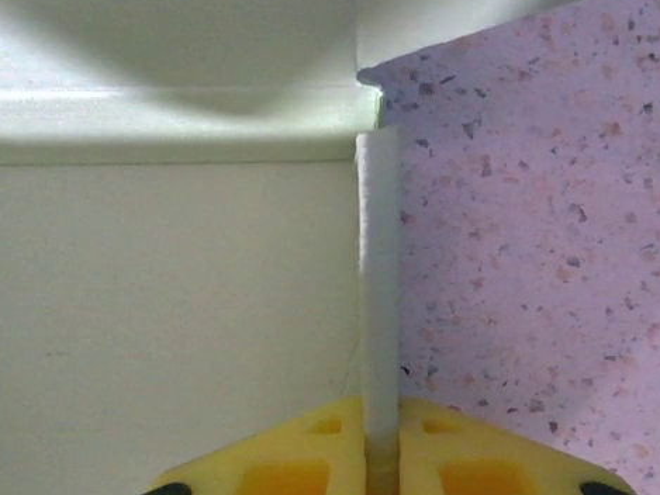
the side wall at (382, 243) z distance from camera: 7 centimetres
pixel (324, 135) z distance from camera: 11 centimetres
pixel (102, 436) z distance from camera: 12 centimetres
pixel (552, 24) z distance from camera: 11 centimetres
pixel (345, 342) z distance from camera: 12 centimetres
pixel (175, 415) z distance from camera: 12 centimetres
